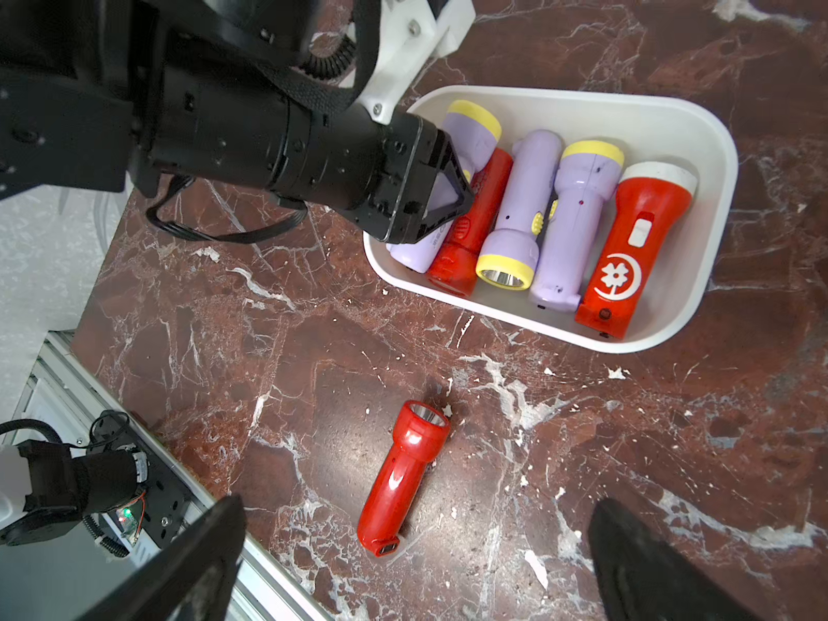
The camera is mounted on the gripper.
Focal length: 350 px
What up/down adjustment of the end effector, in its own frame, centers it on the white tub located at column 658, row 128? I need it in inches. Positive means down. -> -3.4
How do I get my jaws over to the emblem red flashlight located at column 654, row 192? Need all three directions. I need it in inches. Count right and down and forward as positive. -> (+6.5, -1.9, +7.5)
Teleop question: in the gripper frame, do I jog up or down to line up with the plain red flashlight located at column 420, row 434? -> down
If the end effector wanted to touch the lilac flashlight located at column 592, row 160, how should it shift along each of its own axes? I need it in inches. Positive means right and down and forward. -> (+5.2, -2.6, +8.6)
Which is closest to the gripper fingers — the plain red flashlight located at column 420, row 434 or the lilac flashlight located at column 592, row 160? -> plain red flashlight
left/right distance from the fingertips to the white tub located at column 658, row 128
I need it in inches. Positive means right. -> +6.7
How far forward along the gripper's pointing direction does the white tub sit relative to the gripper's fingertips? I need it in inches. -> 8.4
